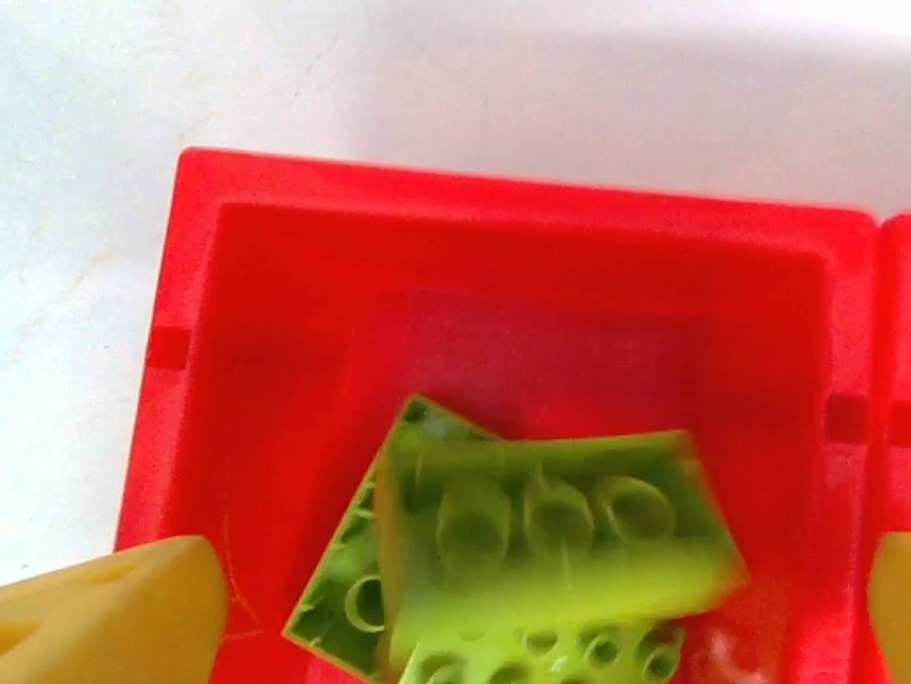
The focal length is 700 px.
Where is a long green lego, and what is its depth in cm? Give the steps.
Location: (541, 535)
Opposite edges: (534, 442), (568, 626)
Size in the image = sqrt((568 - 534)^2 + (626 - 442)^2) = 187 px
Real size ≈ 3.1 cm
Distance = focal length * real size / size in the image = 700 * 3.1 / 187 = 11.6 cm
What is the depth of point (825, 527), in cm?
10.9
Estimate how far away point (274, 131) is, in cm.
19.7
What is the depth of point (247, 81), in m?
0.199
